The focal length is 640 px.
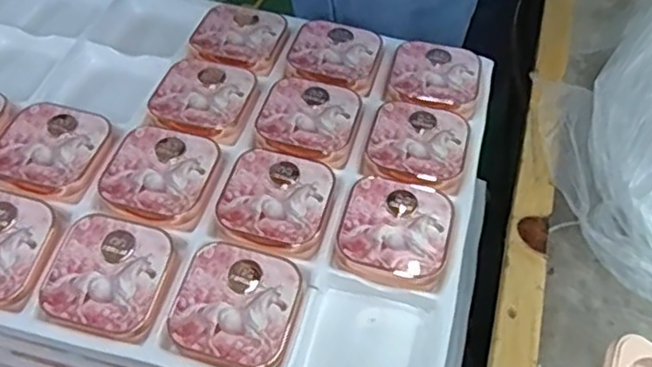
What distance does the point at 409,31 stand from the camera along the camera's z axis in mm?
611

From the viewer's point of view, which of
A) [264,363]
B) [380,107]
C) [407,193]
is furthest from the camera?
[380,107]

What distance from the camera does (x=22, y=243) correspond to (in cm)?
44.3

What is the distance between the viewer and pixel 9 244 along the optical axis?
0.44 meters

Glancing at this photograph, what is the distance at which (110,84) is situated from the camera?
0.56m

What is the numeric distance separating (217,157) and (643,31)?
0.36 meters

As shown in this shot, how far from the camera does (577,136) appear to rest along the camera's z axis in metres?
0.51

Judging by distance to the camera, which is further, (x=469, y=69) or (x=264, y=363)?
(x=469, y=69)

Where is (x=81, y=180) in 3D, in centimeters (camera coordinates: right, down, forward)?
(-17.9, -0.2, 47.7)

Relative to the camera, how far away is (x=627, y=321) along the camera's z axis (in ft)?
1.47

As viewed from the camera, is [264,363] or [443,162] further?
[443,162]

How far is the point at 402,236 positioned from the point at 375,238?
19 millimetres

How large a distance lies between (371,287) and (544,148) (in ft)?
0.60

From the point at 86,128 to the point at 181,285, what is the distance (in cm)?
15.8

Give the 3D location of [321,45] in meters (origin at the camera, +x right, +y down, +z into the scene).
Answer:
(-0.004, -0.122, 0.570)

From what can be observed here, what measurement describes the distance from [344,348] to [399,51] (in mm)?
275

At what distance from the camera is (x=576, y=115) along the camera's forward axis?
52.1 cm

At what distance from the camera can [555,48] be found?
600 mm

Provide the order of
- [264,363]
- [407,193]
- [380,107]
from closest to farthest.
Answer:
[264,363] → [407,193] → [380,107]

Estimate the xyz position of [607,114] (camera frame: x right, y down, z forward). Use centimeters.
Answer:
(22.4, -5.5, 50.8)

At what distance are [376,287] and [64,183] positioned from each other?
0.779 ft

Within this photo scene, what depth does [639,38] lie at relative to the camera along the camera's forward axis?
0.52m

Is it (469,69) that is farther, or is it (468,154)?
(469,69)
